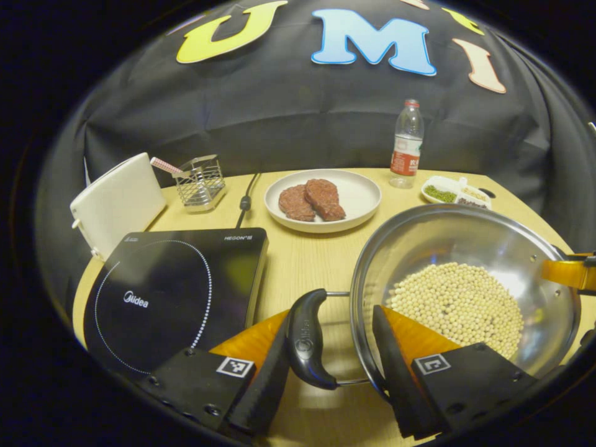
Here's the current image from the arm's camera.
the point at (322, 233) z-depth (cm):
29.9
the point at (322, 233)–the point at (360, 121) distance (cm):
34.9
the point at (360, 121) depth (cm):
42.0
